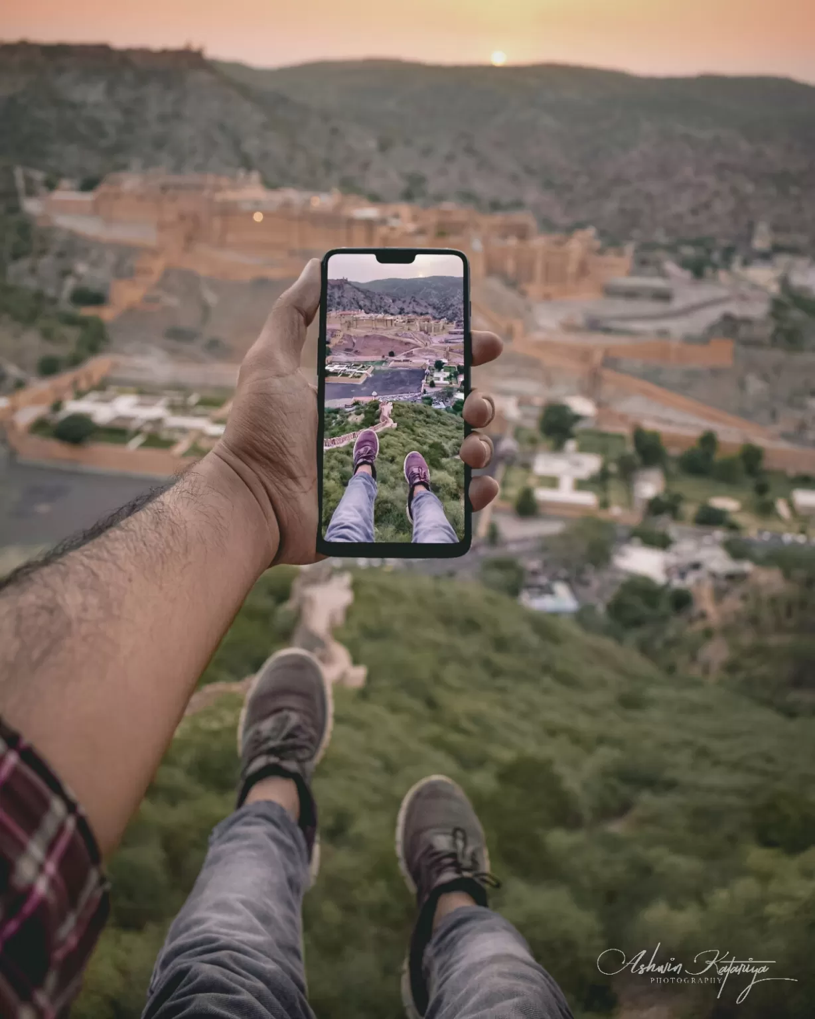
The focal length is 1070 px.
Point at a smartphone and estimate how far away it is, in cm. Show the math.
Location: (394, 404)
Edges: (391, 556), (394, 248)
Apparent size = sqrt((394 - 391)^2 + (556 - 248)^2) = 308 px
True size ≈ 15.5 cm
Depth = focal length * true size / apparent size = 1070 * 15.5 / 308 = 53.8 cm
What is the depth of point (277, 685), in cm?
72.2
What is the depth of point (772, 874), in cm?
70.3
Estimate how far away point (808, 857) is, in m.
0.713
